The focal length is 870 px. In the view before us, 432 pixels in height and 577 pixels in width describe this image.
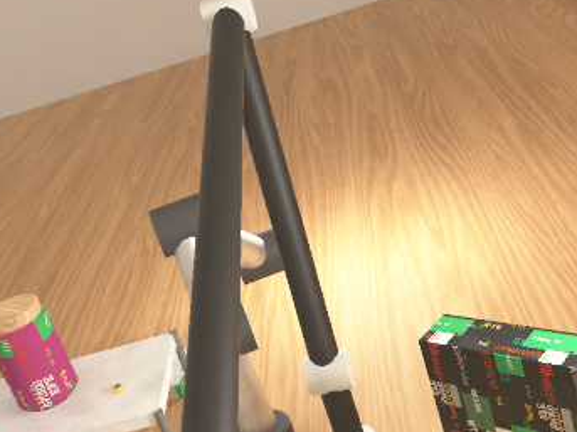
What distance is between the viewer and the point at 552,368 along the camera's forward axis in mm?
814

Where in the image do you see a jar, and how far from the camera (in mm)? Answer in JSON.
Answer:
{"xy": [29, 353], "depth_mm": 994}

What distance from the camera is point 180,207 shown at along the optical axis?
119.2 cm

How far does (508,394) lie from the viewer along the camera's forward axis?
86.6cm

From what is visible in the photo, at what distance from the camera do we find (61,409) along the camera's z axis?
101.9 cm

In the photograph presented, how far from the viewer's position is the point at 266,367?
147.6 cm

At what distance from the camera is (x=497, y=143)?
81.63 inches

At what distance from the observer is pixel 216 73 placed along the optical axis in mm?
934
